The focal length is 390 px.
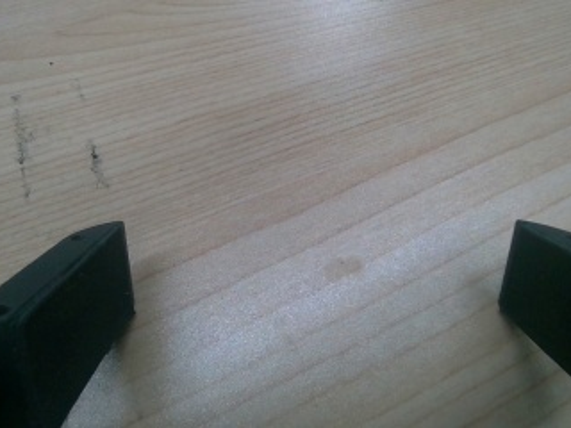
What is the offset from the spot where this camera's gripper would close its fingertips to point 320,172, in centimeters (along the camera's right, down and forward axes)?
(0.4, -2.0, 0.3)

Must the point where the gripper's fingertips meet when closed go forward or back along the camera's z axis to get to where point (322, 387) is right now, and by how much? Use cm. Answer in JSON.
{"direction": "back", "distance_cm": 2.3}

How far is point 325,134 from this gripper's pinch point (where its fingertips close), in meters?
0.03

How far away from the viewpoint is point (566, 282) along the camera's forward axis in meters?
0.07

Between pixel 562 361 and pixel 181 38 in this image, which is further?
pixel 181 38

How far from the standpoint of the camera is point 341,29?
0.471 feet

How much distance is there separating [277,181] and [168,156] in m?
0.04

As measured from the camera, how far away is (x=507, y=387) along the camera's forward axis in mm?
92

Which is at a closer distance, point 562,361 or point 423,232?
point 562,361

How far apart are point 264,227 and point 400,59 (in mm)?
80

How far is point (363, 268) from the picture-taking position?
0.10 m

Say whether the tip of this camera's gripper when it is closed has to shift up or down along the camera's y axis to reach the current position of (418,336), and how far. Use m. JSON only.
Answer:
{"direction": "down", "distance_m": 0.023}

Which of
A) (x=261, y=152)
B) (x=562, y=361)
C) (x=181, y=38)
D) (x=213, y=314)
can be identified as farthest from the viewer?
(x=181, y=38)

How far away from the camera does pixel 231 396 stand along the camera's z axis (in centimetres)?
9.0

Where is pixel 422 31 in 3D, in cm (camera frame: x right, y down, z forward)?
(5.0, -6.8, 14.4)

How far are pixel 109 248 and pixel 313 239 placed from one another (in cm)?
5.3

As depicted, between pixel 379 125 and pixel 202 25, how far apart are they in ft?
0.25

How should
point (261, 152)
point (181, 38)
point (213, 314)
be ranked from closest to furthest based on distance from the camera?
point (213, 314) < point (261, 152) < point (181, 38)

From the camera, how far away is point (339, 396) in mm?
90

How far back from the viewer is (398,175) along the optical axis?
11.7 centimetres

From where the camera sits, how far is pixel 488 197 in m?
0.11

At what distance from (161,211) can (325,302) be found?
0.05m

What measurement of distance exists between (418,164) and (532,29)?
3.11 inches

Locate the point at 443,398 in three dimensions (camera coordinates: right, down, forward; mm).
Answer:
(37, 43, 91)

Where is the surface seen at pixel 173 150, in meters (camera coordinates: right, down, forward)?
(-0.035, -0.020, 0.119)

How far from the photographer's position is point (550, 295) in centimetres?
7.4

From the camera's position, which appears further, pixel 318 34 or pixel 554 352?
pixel 318 34
